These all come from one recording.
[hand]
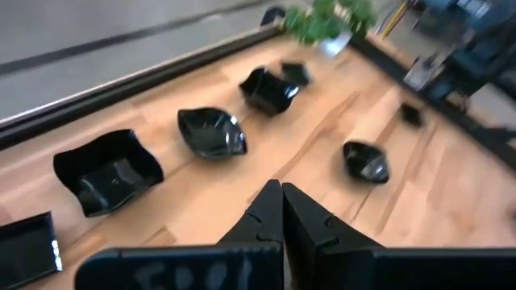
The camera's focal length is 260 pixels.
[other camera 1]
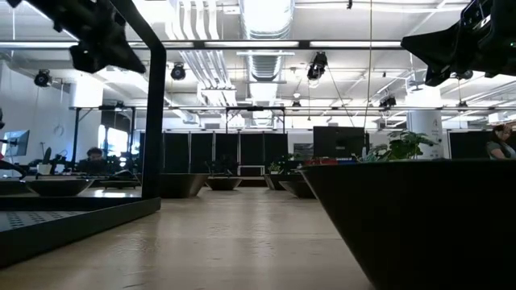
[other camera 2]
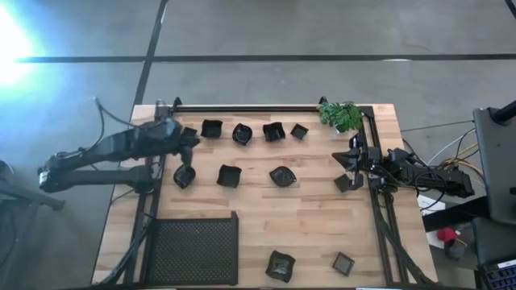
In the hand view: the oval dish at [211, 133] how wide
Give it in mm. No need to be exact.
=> 72 millimeters
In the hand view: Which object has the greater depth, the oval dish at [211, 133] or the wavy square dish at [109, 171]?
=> the oval dish
